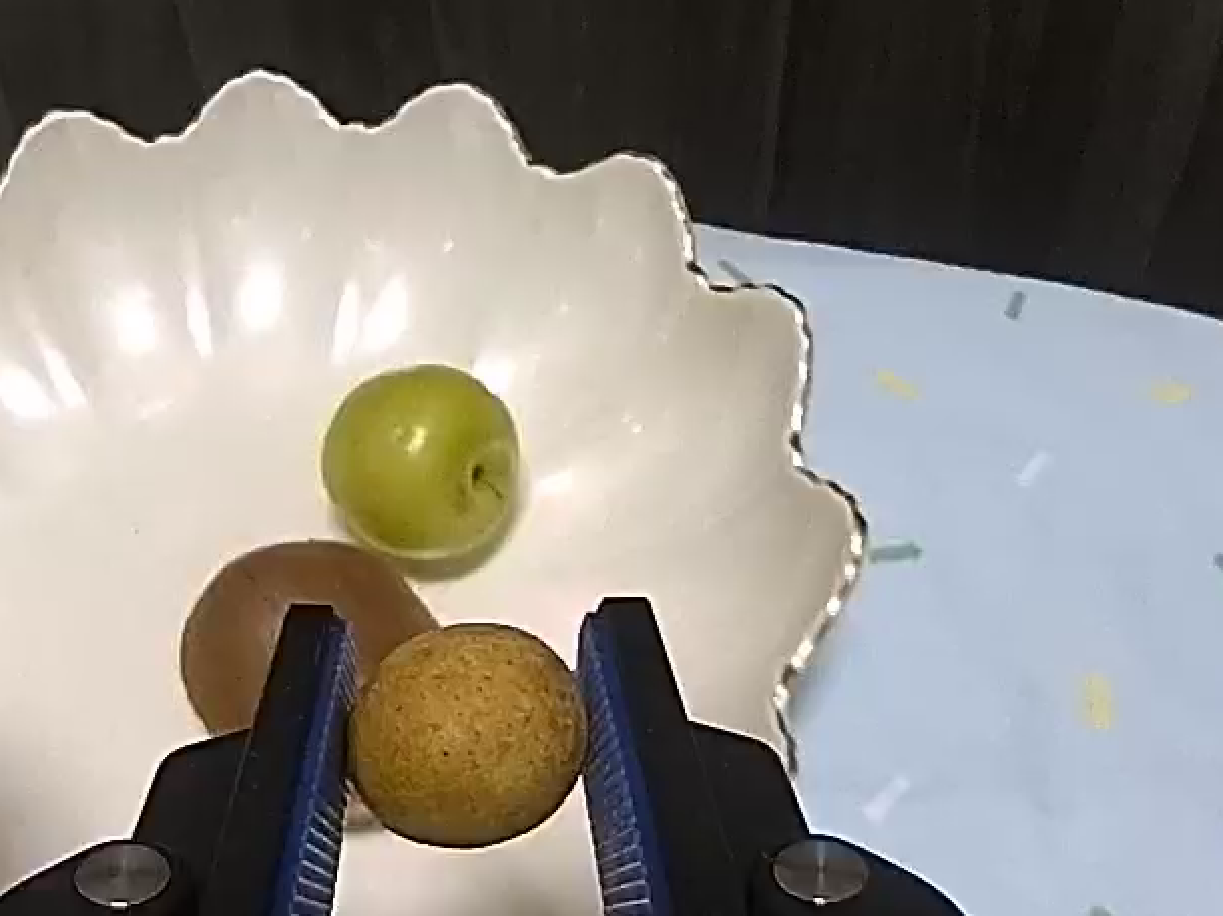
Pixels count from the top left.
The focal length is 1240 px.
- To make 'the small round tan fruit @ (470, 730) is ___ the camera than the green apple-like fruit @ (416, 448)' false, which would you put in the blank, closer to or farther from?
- farther from
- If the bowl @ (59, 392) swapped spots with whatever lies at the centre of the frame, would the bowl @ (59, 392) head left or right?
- right
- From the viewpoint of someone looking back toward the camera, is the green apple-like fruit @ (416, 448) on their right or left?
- right
